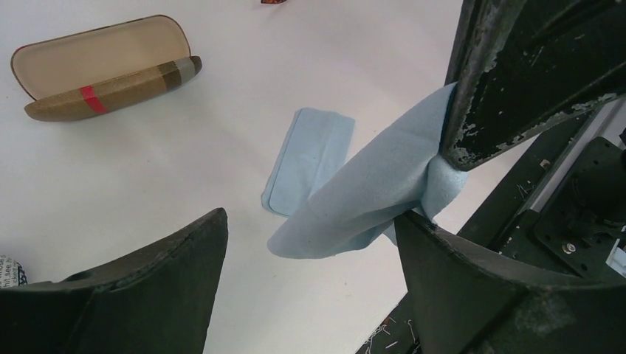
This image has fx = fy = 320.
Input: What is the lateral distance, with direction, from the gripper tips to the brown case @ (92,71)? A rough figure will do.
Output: 21 centimeters left
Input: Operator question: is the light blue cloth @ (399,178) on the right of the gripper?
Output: yes
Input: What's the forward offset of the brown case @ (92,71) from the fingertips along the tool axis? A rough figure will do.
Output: 19 centimeters
